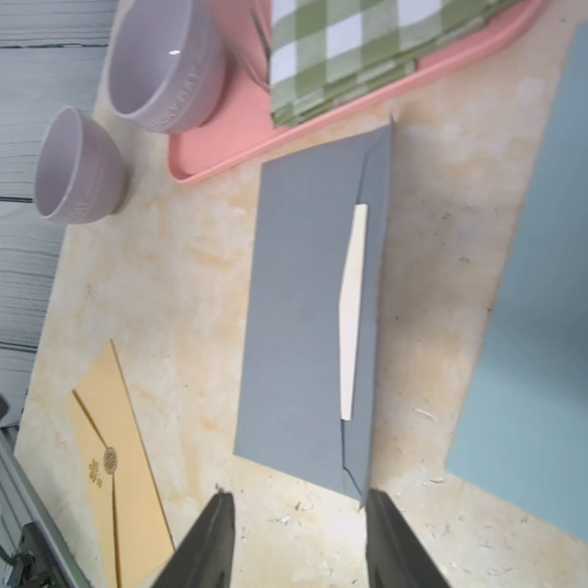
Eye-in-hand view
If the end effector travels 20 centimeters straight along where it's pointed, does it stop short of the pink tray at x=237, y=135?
yes
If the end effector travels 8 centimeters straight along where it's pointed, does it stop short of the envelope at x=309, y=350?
yes
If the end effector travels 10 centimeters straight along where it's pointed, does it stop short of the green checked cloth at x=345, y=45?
yes
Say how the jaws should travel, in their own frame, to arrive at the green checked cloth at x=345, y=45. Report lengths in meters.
right by 0.026; up by 0.136; forward by 0.199
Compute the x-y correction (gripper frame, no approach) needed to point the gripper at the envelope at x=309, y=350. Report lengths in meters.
right by 0.004; down by 0.035
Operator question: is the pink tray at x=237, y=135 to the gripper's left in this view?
yes
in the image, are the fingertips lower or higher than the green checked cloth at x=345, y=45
lower
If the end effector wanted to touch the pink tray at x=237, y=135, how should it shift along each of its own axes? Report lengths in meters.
left by 0.057; up by 0.087; forward by 0.249
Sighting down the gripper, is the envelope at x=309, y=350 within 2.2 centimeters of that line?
no
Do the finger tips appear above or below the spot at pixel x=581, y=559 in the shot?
above
